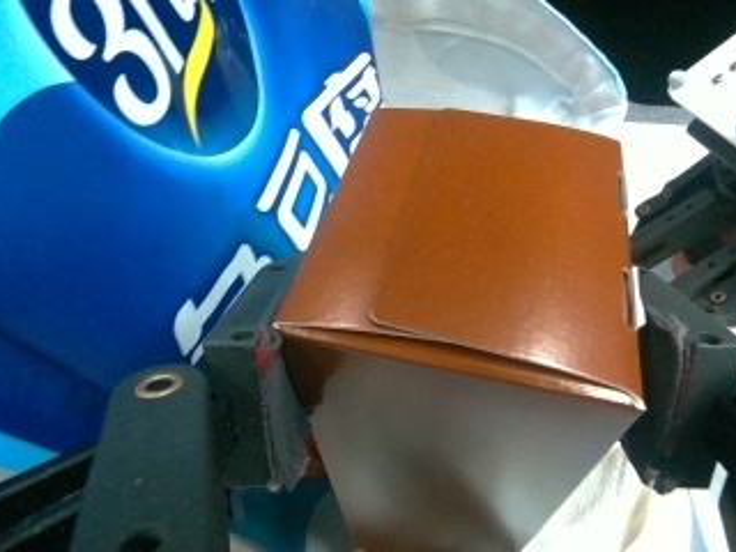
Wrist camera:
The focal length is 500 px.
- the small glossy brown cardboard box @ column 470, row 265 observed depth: 7.7 centimetres
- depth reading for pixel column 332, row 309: 7.5 centimetres
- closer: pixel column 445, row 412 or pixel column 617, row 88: Pixel column 445, row 412
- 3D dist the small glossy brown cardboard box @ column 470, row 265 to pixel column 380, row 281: 1.4 centimetres
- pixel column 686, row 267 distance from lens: 24.1 centimetres
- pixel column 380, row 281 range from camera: 7.7 centimetres
